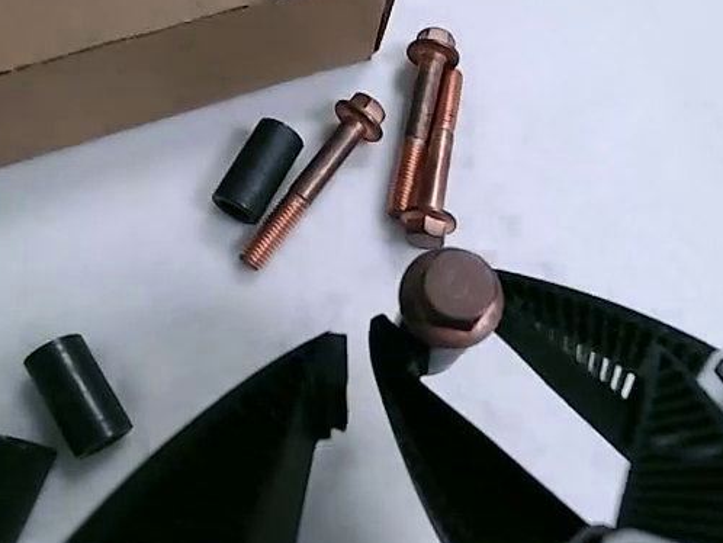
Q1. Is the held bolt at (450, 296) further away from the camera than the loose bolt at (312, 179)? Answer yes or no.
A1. No

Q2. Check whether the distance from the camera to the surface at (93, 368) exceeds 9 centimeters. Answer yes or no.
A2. Yes

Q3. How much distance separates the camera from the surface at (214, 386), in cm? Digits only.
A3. 21.7

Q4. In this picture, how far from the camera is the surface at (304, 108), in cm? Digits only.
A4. 24.9

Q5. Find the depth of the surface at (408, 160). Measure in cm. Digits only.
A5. 23.9

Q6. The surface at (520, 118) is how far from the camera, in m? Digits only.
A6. 0.261

